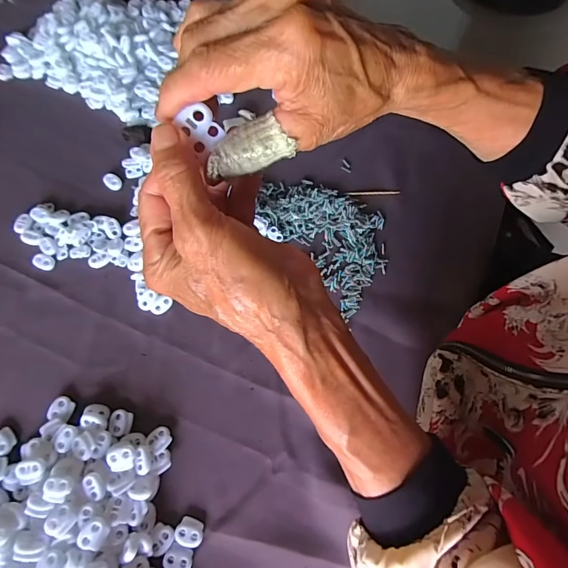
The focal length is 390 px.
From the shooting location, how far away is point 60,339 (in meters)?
0.368

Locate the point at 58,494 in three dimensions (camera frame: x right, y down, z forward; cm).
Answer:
(-17.1, 16.0, 29.6)

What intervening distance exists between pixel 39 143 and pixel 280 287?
0.433m

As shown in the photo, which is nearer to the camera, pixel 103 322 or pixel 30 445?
pixel 30 445

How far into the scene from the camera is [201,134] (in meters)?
0.189

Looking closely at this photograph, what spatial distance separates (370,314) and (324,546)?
0.660ft

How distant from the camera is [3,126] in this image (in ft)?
1.523

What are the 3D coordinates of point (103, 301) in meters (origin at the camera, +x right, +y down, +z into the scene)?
(-0.178, 0.017, 0.384)

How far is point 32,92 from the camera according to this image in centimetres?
48.2

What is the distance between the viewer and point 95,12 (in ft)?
1.625

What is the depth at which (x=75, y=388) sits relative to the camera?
351mm

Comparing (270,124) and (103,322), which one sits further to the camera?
(103,322)

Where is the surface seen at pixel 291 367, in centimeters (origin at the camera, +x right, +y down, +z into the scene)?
(0.4, 4.0, 18.5)

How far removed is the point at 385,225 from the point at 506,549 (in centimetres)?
30.2

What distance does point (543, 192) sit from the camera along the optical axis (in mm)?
283

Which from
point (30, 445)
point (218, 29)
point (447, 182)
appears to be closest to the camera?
point (218, 29)

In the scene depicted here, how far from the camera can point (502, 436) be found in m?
0.286

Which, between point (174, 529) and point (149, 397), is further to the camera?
point (149, 397)

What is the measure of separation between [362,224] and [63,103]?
0.391 metres

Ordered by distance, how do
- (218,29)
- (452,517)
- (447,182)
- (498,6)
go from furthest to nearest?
(498,6) > (447,182) > (452,517) > (218,29)

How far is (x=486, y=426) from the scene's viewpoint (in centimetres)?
29.5

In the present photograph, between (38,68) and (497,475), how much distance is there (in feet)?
2.097

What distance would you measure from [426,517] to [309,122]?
208 mm
